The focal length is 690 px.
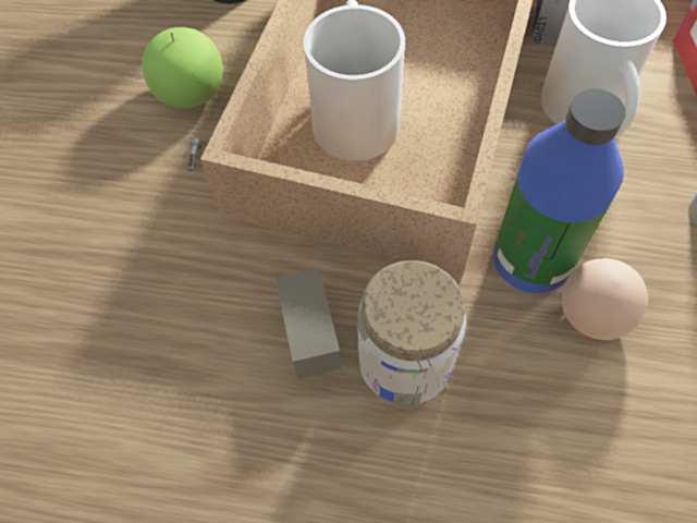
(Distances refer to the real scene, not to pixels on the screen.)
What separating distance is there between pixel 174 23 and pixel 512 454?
497 mm

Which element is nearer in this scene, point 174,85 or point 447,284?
point 447,284

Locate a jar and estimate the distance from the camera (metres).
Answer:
[410,331], 0.402 metres

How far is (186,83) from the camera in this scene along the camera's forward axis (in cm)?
56.8

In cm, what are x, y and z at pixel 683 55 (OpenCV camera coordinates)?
(30.2, -18.6, 62.1)

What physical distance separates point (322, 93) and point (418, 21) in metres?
0.190

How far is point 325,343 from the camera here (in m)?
0.465

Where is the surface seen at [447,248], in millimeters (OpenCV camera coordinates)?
(71, -9, 500)

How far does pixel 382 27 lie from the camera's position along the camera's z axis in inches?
21.02

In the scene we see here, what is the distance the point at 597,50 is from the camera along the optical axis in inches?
20.21

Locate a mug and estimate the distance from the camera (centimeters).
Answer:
(601, 57), 51.6 centimeters

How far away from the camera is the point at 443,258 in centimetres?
51.4

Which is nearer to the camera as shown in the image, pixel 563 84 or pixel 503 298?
pixel 503 298

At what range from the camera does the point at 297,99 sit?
61.1 cm

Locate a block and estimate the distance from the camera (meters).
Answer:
(308,324), 0.472 meters

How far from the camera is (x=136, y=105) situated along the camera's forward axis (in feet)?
2.023

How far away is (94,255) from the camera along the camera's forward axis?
544mm

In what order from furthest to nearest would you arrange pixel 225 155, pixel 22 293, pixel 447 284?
1. pixel 22 293
2. pixel 225 155
3. pixel 447 284

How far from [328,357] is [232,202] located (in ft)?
0.491

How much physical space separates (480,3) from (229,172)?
32.5 centimetres
